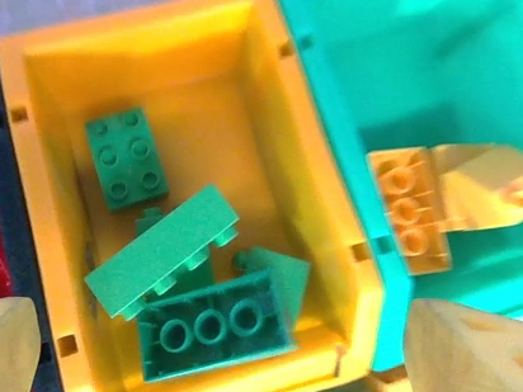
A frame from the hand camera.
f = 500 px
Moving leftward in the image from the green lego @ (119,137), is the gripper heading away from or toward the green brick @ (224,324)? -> Away from
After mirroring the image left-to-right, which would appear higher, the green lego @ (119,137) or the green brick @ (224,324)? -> The green lego
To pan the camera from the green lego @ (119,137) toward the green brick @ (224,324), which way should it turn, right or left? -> Right
